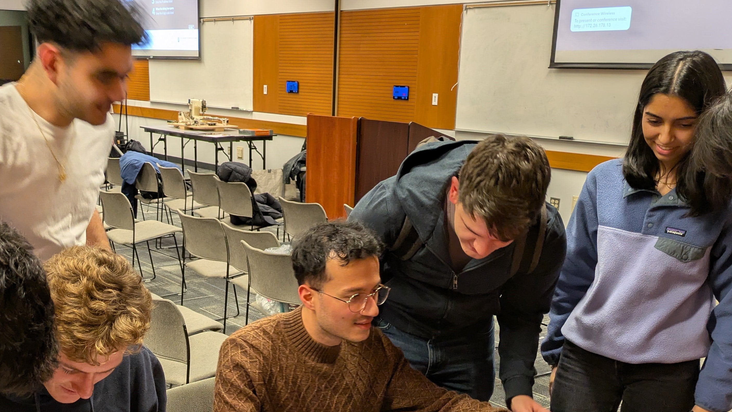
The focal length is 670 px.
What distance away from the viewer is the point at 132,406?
1289mm

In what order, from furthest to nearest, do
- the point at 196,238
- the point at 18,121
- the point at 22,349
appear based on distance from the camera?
the point at 196,238
the point at 18,121
the point at 22,349

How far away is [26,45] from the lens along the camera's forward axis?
11981mm

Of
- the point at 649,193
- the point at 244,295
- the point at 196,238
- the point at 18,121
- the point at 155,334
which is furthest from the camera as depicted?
the point at 244,295

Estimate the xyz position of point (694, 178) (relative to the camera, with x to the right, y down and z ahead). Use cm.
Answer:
(71, -6, 154)

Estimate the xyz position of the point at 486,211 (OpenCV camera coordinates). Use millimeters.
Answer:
(236, 11, 1378)

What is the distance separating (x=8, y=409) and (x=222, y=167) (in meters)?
4.47

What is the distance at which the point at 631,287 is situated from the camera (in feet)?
5.41

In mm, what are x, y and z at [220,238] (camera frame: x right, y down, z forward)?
(-796, 176, 3581)

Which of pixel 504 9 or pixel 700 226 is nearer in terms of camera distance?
pixel 700 226

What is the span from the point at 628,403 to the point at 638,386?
0.05 m

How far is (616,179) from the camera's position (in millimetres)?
1728

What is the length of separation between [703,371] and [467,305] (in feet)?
1.77

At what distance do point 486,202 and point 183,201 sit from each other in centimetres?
536

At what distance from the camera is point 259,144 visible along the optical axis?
333 inches

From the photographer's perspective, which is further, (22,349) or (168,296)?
(168,296)

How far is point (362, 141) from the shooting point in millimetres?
4941

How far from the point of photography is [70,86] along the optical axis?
1.43m

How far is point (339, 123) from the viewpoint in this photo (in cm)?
503

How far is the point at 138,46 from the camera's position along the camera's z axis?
153 centimetres

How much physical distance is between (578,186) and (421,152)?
14.5ft

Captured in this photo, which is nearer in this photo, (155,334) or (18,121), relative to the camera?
(18,121)

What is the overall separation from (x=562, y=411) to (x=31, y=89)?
4.94 ft
